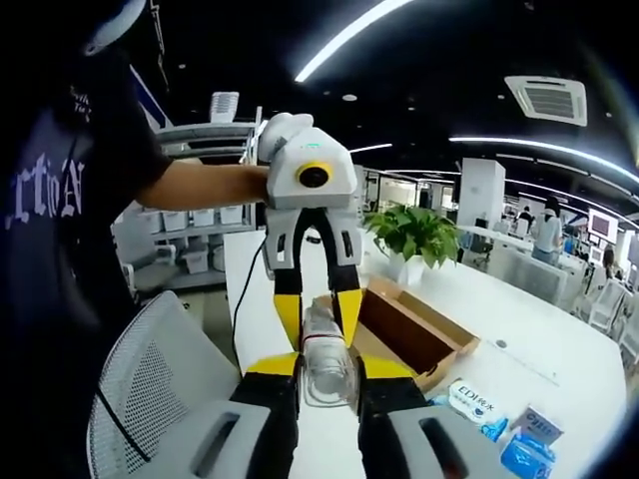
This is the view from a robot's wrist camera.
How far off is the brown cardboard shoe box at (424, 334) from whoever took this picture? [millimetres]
366 mm, roughly.
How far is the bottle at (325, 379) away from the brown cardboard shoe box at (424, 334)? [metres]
approx 0.348 m
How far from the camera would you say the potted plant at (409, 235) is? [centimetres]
I'd estimate 68.5 cm.
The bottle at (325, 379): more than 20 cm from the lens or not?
No
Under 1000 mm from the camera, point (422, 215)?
Yes
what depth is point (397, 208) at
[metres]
The camera is 0.739 m from point (397, 208).
